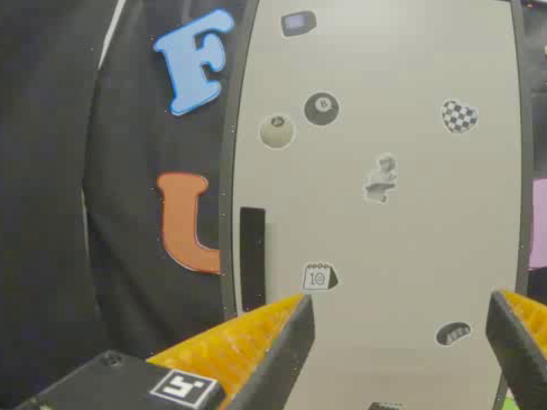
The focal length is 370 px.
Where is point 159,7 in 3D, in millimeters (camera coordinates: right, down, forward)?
(-512, -827, 1192)

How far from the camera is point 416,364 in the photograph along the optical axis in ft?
1.372

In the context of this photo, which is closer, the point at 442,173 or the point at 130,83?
the point at 442,173

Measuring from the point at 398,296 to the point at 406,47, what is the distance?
359mm

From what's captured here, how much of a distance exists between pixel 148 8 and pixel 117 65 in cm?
28.5

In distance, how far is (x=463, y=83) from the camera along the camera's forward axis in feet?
1.255

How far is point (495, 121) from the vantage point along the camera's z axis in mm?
375

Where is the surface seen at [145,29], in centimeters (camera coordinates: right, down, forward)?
(-55.2, -72.1, 120.9)

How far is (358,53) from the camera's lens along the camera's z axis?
0.413 meters

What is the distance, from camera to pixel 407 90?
400 millimetres

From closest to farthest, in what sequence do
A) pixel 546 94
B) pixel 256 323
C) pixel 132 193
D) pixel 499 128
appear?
pixel 256 323, pixel 499 128, pixel 546 94, pixel 132 193

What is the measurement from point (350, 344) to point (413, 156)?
286 millimetres

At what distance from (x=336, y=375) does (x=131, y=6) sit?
1567 millimetres

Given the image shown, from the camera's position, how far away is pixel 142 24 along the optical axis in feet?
3.982

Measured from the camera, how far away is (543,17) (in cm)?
84.7

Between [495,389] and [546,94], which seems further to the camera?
[546,94]

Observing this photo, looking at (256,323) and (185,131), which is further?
(185,131)

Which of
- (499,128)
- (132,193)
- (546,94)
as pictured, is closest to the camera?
(499,128)

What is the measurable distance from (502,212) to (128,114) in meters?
1.221

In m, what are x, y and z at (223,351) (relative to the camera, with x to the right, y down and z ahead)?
(-0.020, 0.055, 0.113)

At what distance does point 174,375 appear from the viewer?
0.089 meters

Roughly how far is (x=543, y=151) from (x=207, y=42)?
1.185 meters

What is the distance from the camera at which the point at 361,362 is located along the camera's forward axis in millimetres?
437
